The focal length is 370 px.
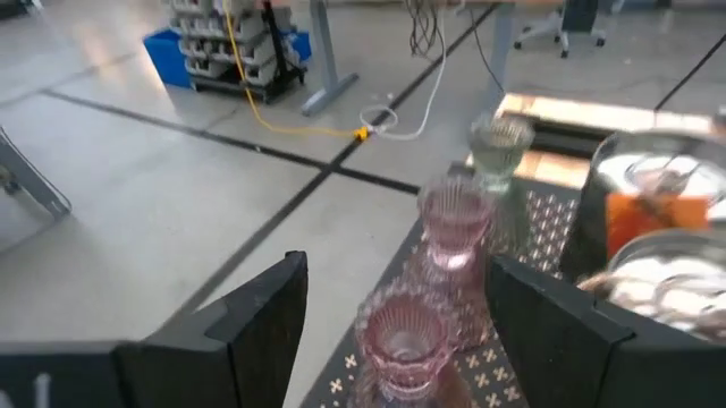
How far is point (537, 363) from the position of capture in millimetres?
80

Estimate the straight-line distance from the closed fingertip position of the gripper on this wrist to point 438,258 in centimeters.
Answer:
9.1

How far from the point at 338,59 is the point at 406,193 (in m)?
1.97

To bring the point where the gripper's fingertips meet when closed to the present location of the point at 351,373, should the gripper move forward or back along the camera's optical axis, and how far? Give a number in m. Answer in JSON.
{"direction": "forward", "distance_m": 0.101}

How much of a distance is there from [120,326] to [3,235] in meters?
1.12

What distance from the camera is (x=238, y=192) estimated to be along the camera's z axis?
78.51 inches

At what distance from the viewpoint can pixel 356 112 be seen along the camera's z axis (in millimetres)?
2501

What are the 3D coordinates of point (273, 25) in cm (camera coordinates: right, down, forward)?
(-64.1, -126.9, 254.2)

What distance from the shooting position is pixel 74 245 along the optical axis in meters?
1.82

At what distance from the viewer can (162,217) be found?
1909mm

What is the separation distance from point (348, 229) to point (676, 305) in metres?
1.58

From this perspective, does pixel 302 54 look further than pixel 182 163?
Yes

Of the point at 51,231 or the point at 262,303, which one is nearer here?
the point at 262,303

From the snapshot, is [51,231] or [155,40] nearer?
[51,231]

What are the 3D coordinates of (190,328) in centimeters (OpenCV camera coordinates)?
(-3.0, 2.1, 6.3)

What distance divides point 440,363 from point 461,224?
6.4cm

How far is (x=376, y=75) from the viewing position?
2930 millimetres

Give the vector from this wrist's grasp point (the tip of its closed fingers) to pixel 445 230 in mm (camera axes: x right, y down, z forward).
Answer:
(27, -8, 62)

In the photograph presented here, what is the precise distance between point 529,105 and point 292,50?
2.55 meters

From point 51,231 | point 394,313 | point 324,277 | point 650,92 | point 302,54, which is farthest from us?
point 302,54

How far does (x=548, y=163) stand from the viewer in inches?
21.51

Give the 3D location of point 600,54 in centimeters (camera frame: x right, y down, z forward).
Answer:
(177.2, -115.5, 274.8)

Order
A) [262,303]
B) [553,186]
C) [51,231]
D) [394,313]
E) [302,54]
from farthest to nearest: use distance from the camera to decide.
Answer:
[302,54] > [51,231] > [553,186] > [394,313] > [262,303]

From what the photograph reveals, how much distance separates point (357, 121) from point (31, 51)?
449.2 cm

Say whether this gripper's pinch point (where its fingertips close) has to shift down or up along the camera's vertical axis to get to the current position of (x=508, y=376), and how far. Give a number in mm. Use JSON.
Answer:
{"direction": "down", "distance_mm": 73}

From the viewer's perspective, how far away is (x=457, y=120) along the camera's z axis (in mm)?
2286

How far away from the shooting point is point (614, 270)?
13.9cm
